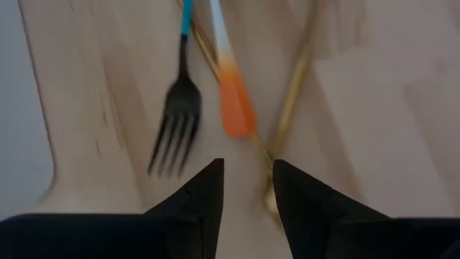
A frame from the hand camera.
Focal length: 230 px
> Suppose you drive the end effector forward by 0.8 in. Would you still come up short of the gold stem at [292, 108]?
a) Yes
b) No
a) Yes
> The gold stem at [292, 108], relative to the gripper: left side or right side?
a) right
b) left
a) right
